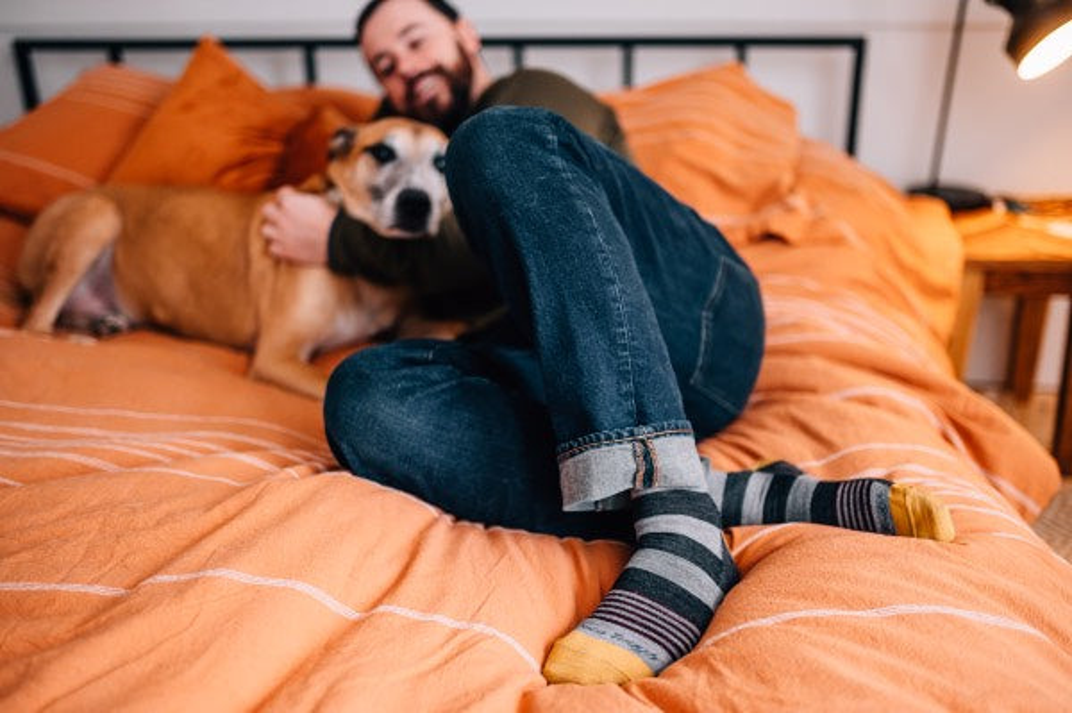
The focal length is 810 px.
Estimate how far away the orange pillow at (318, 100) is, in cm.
207.6
